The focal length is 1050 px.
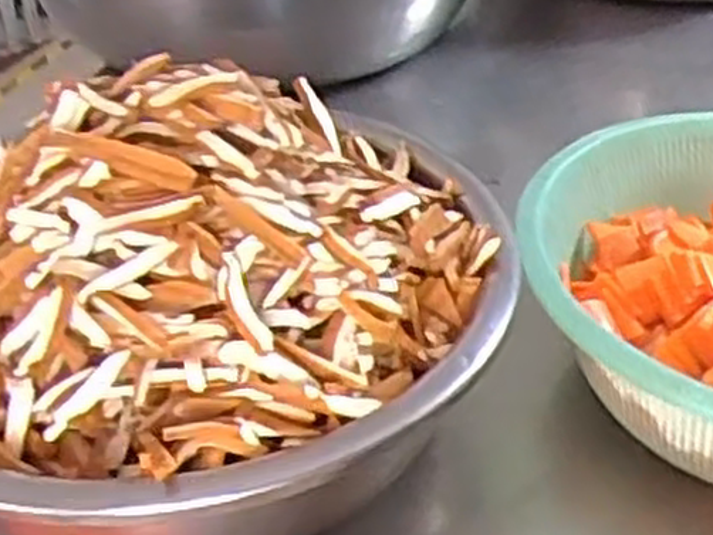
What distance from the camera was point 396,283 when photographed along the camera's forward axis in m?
0.58

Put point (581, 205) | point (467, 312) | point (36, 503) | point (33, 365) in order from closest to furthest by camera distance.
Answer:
point (36, 503), point (33, 365), point (467, 312), point (581, 205)

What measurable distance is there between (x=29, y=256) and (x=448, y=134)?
0.55 m

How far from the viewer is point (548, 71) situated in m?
1.08

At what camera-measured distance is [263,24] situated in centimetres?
99.2

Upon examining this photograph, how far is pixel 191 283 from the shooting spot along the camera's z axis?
51.2cm

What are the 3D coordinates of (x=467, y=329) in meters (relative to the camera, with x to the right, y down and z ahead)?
(0.059, 0.033, 0.557)

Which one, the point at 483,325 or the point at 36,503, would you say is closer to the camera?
the point at 36,503

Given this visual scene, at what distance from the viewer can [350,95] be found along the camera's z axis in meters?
1.08

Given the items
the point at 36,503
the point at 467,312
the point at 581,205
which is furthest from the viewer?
the point at 581,205

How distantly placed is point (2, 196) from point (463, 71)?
0.63 meters

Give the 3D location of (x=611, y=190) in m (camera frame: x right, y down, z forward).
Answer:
(0.181, -0.054, 0.734)

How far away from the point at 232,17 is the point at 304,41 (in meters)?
0.08

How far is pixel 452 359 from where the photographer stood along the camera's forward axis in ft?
1.75

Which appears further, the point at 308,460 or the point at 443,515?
the point at 443,515

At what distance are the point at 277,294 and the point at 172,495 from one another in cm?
10.7

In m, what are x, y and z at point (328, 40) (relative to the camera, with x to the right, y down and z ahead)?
(-0.027, -0.222, 1.028)

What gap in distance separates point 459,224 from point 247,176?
0.523 ft

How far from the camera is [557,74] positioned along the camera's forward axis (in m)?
1.08

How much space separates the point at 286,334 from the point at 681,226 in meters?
0.31

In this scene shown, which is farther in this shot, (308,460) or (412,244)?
(412,244)

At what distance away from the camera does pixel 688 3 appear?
1.28 metres

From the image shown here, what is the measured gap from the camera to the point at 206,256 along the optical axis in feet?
1.67
